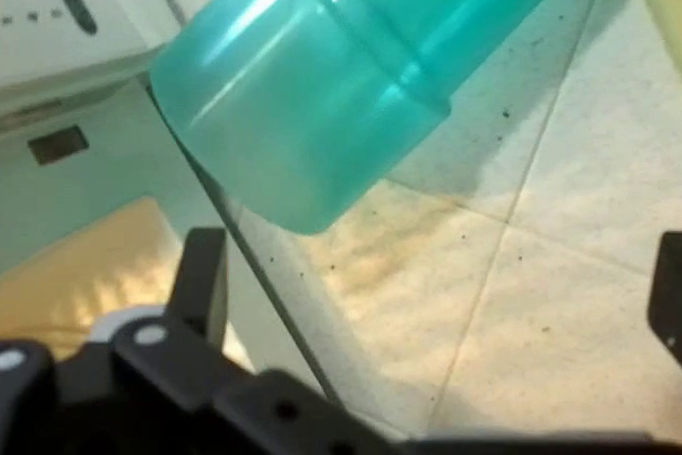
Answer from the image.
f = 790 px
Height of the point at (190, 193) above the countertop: 2.9 centimeters.
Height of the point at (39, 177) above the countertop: 9.9 centimeters.
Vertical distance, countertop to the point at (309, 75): 7.9 centimeters.
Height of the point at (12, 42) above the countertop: 11.4 centimeters.
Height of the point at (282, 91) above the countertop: 8.1 centimeters.
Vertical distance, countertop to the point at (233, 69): 8.2 centimeters.
